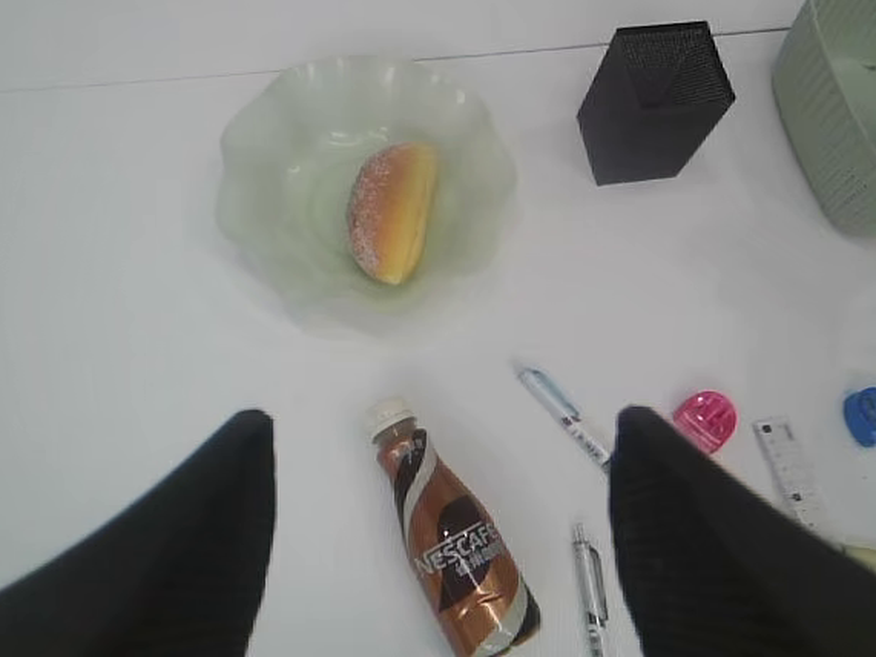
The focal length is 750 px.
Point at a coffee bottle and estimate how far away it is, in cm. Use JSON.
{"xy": [451, 550], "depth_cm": 45.2}
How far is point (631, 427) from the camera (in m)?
0.110
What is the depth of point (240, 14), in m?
0.670
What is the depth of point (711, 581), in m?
0.082
